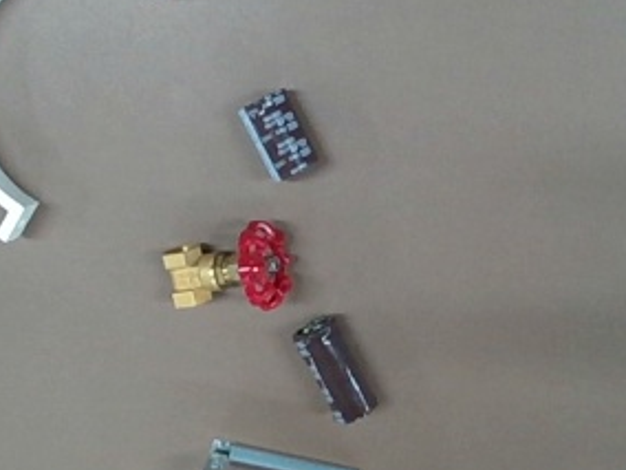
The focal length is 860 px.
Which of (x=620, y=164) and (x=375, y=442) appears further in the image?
(x=375, y=442)

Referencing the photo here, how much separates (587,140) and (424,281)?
127mm

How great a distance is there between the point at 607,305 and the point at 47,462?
377 mm

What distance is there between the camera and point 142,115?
0.516m

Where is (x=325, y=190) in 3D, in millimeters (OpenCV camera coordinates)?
(8, -26, 515)

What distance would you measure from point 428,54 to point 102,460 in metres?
0.335

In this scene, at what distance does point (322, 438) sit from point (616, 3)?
31.6cm

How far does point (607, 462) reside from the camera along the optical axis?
533mm

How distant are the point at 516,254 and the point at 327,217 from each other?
116mm

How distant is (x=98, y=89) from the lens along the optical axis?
0.515 metres

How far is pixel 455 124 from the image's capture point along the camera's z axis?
1.639 ft

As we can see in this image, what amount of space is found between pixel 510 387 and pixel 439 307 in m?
0.068

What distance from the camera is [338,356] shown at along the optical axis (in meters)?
0.514

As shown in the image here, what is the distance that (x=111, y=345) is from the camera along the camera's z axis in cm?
54.9

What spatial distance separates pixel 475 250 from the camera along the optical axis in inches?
20.22

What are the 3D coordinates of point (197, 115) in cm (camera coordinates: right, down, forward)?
(-6.8, -7.0, 51.3)

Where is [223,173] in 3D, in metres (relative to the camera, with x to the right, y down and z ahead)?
(-0.053, -0.037, 0.519)

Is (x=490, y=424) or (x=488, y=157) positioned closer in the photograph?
(x=488, y=157)

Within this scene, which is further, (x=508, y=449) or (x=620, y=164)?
(x=508, y=449)

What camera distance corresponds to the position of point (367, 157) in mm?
508

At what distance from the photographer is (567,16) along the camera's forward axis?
1.578ft
